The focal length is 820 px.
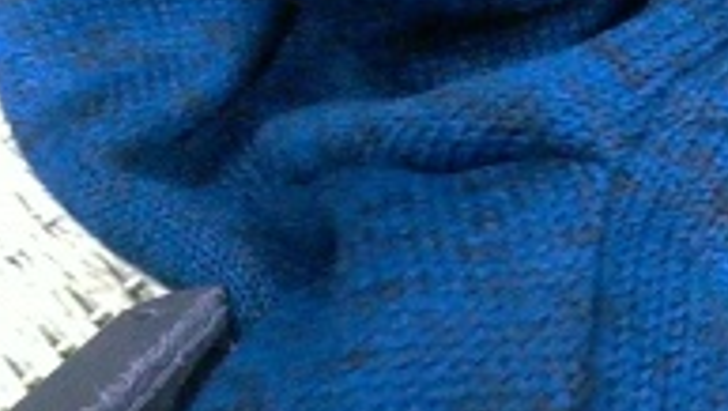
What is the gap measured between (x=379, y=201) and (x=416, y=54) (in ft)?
0.070

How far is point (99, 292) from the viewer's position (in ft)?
0.627

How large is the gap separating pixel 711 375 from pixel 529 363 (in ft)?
0.052

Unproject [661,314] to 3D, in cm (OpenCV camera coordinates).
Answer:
(2.7, 1.0, 7.0)

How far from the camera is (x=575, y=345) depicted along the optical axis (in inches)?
2.72

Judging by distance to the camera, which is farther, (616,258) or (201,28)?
(201,28)

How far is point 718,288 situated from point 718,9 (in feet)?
0.102

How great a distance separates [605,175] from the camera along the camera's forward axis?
3.07 inches

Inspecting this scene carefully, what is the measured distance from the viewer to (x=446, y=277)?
0.074m

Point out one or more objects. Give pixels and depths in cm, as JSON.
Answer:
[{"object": "blue knit garment", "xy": [496, 258], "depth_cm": 7.4}]

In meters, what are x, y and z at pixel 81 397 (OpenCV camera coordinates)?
(-0.024, 0.017, 0.073)

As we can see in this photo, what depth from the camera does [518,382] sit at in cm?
6.7

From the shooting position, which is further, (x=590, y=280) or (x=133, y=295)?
(x=133, y=295)

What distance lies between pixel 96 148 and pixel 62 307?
93mm

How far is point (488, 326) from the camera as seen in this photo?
0.070 m

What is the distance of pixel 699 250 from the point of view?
0.243 feet

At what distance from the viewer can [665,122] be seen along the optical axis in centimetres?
8.0

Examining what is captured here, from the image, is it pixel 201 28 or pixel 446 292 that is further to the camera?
pixel 201 28
